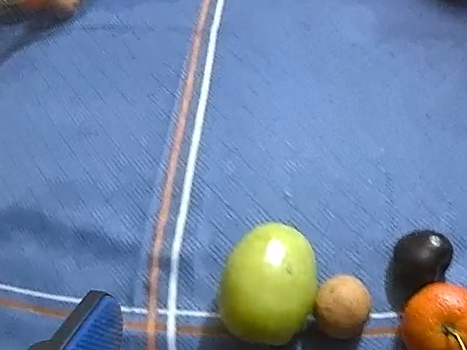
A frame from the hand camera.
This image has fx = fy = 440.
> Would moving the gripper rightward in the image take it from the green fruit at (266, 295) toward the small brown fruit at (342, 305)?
yes
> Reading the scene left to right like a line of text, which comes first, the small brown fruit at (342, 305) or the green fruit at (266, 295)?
the green fruit
